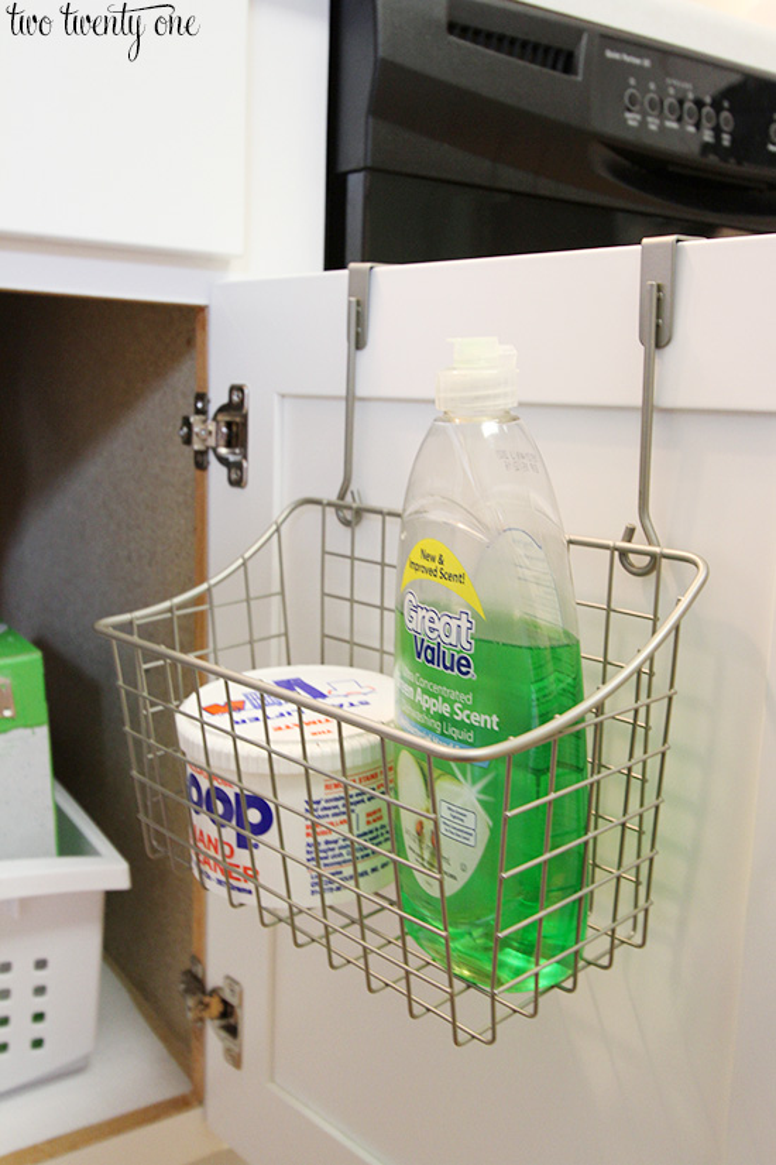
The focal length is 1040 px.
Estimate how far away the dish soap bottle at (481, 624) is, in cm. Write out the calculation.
Opposite edges: (494, 340), (490, 986)
Real span ≈ 28.5 cm
Span in the image = √((494 - 490)² + (986 - 340)²) = 646 px
Depth = focal length × real span / span in the image = 1040 × 28.5 / 646 = 45.9 cm
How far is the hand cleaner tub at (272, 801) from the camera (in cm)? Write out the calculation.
Opposite edges: (284, 666), (284, 910)
Real span ≈ 12.3 cm
Span in the image = 910 - 666 = 244 px
Depth = focal length × real span / span in the image = 1040 × 12.3 / 244 = 52.4 cm
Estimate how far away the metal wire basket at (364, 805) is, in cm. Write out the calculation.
Opposite edges: (99, 621), (683, 621)
Real span ≈ 28.8 cm
Span in the image = 683 - 99 = 584 px
Depth = focal length × real span / span in the image = 1040 × 28.8 / 584 = 51.3 cm
